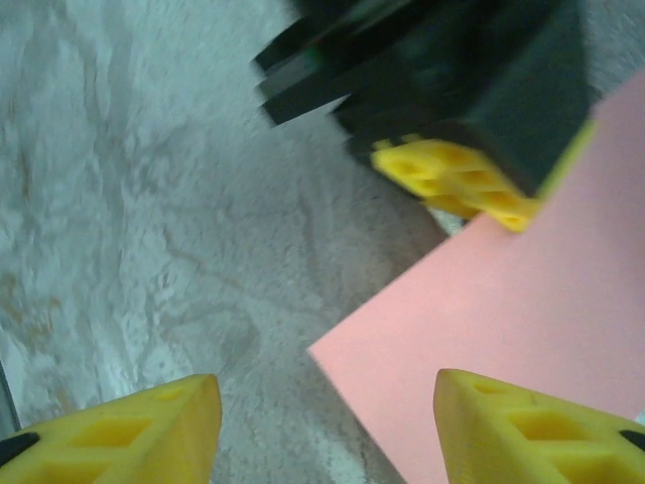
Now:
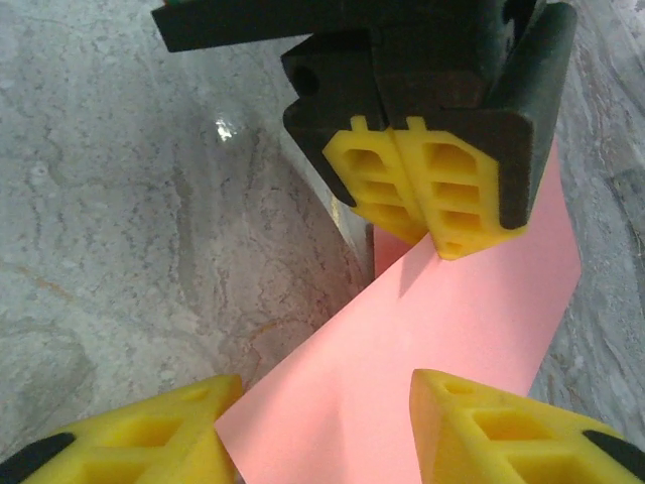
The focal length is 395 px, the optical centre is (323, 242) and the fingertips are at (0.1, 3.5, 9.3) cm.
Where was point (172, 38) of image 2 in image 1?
[277, 116]
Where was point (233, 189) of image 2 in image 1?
[341, 204]
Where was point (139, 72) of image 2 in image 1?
[271, 136]
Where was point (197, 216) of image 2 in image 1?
[317, 227]
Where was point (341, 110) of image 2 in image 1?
[369, 139]
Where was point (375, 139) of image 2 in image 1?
[399, 152]
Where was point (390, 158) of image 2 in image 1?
[417, 162]
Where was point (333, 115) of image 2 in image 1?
[366, 143]
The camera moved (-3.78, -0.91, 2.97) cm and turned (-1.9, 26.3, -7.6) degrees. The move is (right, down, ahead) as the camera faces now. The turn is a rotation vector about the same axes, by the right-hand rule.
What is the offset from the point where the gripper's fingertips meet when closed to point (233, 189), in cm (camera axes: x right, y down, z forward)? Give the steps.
In image 1: (341, 204)
Lens distortion: small
Without the rotation = (341, 204) rotated by (1.9, -26.3, 7.6) degrees = (157, 177)
Shift in x = 157 − 233 = -76 px
Pixels from centre = 157 − 323 = -166 px
Depth = (focal length × move right − pixels from centre × move ahead) / shift = (395 × (-3.78) − (-166) × 2.97) / (-76) = (-1493.1 − (-493.02)) / (-76) = -1000.08 / (-76) = 13.2 cm
Right of the camera = (x − centre x) × depth / focal length = (233 − 323) × 13.2 / 395 = -3.0 cm
Down from the camera = (y − centre y) × depth / focal length = (189 − 242) × 13.2 / 395 = -1.8 cm
From the fingertips = (right, down, depth) − fingertips = (-3.0, -1.8, 13.2) − (0.1, 3.5, 9.3) = (-3.1, -5.3, 3.9) cm
Between the fingers? no
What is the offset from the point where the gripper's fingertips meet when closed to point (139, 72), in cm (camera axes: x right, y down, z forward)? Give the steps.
In image 1: (271, 136)
Lens distortion: small
Without the rotation = (271, 136) rotated by (1.9, -26.3, 7.6) degrees = (78, 80)
Shift in x = 78 − 139 = -61 px
Pixels from centre = 78 − 323 = -245 px
Depth = (focal length × move right − pixels from centre × move ahead) / shift = (395 × (-3.78) − (-245) × 2.97) / (-61) = (-1493.1 − (-727.65)) / (-61) = -765.45 / (-61) = 12.5 cm
Right of the camera = (x − centre x) × depth / focal length = (139 − 323) × 12.5 / 395 = -5.8 cm
Down from the camera = (y − centre y) × depth / focal length = (72 − 242) × 12.5 / 395 = -5.4 cm
From the fingertips = (right, down, depth) − fingertips = (-5.8, -5.4, 12.5) − (0.1, 3.5, 9.3) = (-5.9, -8.9, 3.2) cm
Between the fingers? no
